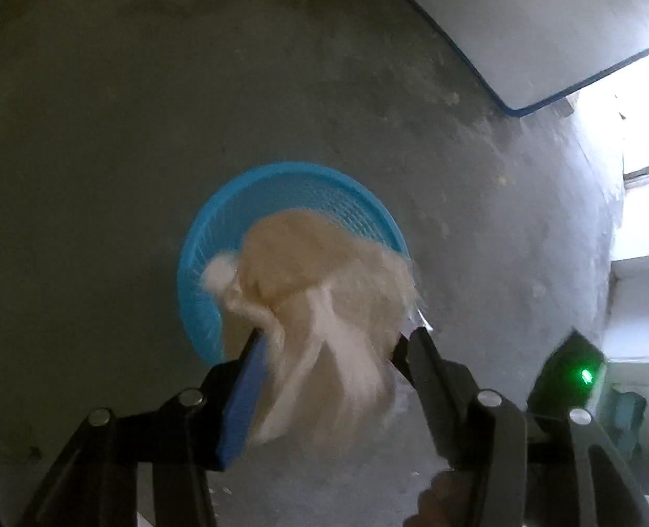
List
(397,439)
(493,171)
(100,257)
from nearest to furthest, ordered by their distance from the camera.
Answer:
(100,257) → (397,439) → (493,171)

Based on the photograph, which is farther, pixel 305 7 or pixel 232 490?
pixel 305 7

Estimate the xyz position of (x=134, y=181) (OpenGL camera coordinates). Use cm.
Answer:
(-28.8, 12.2, -42.0)

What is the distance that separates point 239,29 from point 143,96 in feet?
0.79

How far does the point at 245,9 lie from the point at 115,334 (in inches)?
25.93

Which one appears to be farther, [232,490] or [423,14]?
[423,14]

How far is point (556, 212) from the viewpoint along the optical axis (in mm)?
854

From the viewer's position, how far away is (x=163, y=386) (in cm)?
41.0

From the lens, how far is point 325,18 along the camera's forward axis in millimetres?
583

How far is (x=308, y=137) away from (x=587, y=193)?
1.23m

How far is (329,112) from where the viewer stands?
21.96 inches

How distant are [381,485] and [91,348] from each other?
0.57 m

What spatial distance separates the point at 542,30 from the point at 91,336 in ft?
3.76

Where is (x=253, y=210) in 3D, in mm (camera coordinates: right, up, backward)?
(-74, 55, -330)

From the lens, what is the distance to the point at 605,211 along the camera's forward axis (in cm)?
109.9

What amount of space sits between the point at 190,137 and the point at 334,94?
11.31 inches

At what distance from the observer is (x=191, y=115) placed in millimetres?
461

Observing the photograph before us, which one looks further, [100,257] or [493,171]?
[493,171]

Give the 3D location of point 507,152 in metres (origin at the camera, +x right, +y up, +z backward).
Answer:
(0.513, 0.312, -0.770)

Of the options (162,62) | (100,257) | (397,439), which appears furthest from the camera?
(397,439)

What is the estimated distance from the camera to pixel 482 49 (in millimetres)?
690

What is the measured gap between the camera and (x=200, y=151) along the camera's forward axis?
0.46 meters

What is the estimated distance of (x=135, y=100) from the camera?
0.42m
